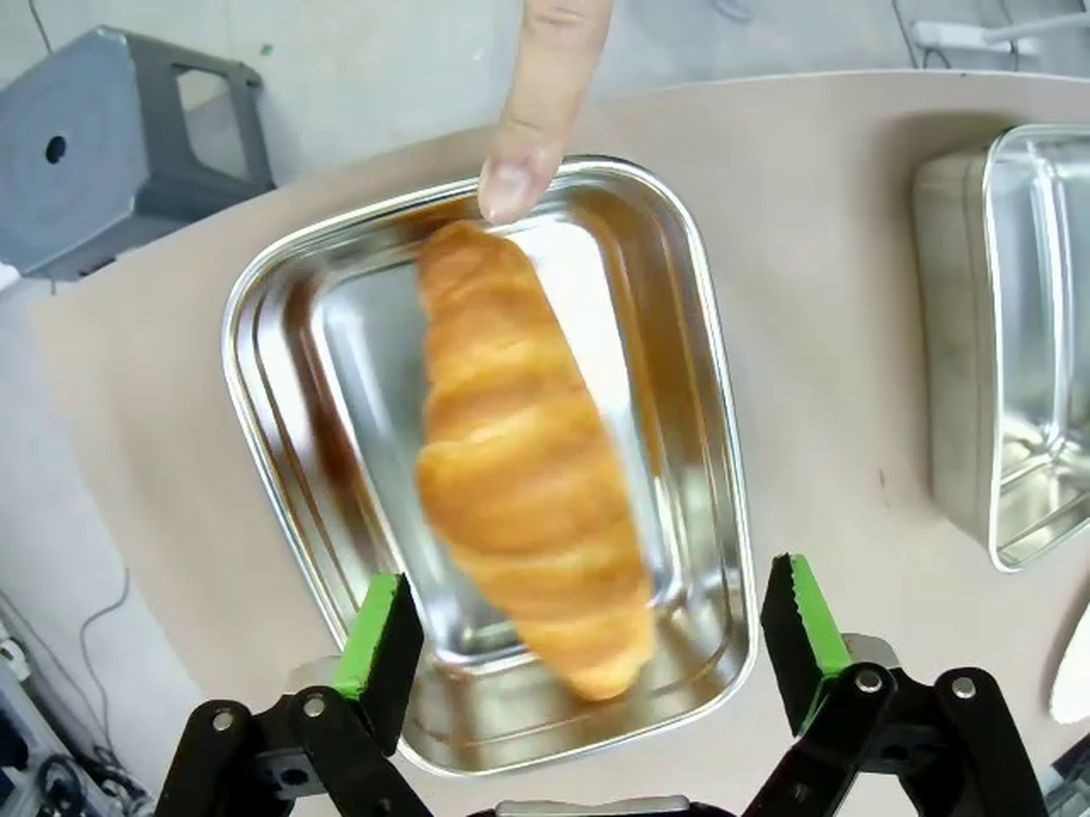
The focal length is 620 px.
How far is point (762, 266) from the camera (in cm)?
21.2
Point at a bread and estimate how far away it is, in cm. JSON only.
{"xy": [520, 477], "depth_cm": 15.0}
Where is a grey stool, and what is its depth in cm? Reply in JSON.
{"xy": [104, 174], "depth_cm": 53.5}
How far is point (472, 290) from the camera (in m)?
0.156
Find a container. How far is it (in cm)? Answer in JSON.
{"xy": [978, 213], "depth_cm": 16.6}
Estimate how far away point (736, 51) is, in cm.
101.5
